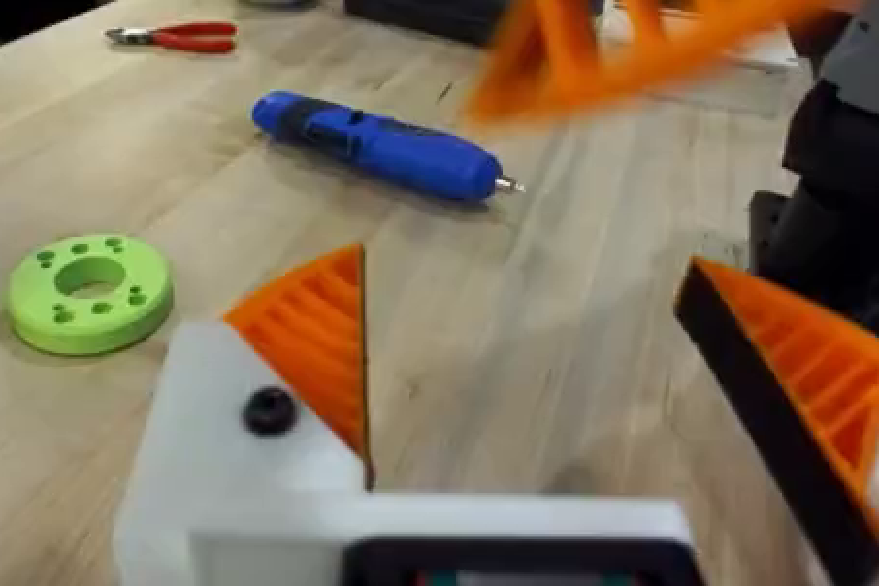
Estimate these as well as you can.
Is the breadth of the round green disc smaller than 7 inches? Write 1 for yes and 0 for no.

1

